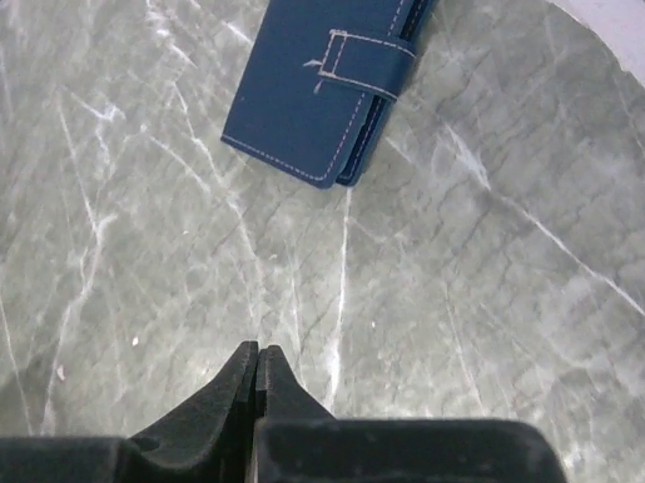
### Looking down the gripper's axis, how far ahead of the tips is the card holder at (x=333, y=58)?
Options: 12.0 cm | 16.8 cm
12.0 cm

### Please report the left/right offset of the card holder from the gripper.
Options: left by 2.5 cm | right by 2.5 cm
right by 2.5 cm

